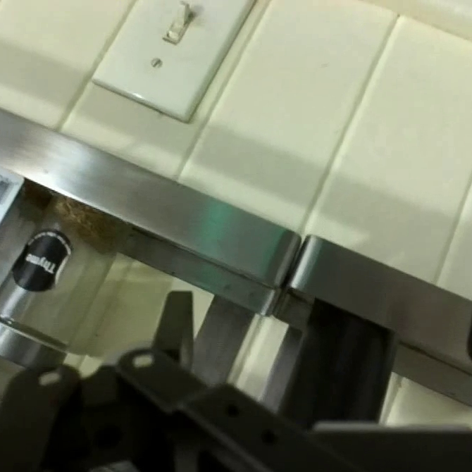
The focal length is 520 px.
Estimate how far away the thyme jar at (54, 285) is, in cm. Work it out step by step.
Physical size ~ 4.1 cm
Edges: (12, 264), (91, 304)
Apparent size = sqrt((91 - 12)**2 + (304 - 264)**2) = 89 px
Distance from the camera = focal length * physical size / apparent size = 520 * 4.1 / 89 = 24.0 cm
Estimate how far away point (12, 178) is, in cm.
25.6
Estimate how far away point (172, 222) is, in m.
0.217
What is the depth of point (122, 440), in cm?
11.6
